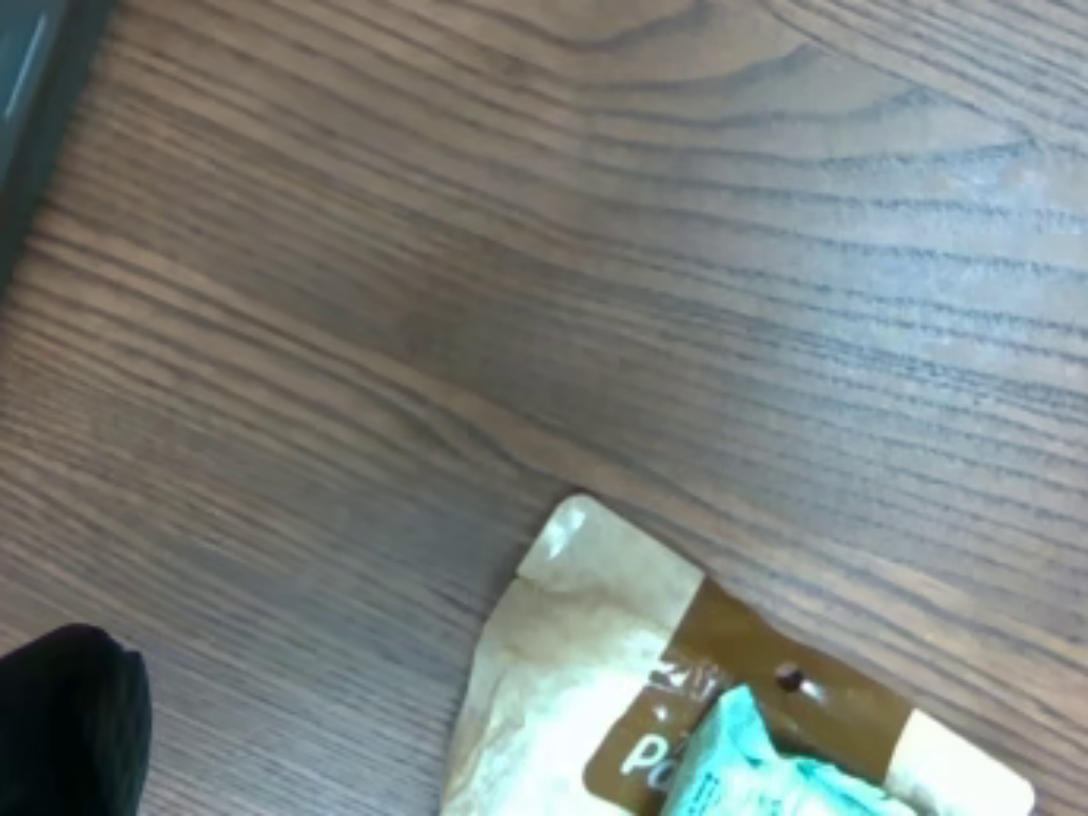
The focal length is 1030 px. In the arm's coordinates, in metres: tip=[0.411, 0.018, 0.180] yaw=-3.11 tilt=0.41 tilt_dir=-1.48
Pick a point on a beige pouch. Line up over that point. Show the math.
Beige pouch: pixel (624, 640)
Where the gripper would land: (639, 418)
Error right in the image ≈ -0.003 m
Error up in the image ≈ -0.056 m
Image right, in the arm's axes = (cos(yaw), sin(yaw)) = (cos(-3.11), sin(-3.11)) = (-1.000, -0.032)
Image up, in the arm's axes = (-sin(yaw), cos(yaw)) = (0.032, -1.000)
Move = error right × image right + error up × image up = -0.003 × (-1.000, -0.032) + (-0.056) × (0.032, -1.000) = (0.001, 0.056) m
Goal = tip + move = (0.411, 0.018) + (0.001, 0.056) = (0.412, 0.074) m
Distance to move = √(0.001² + 0.056²) = 0.056 m
Already lined up (within 0.02 m)? 0.056 ≥ 0.02, so no
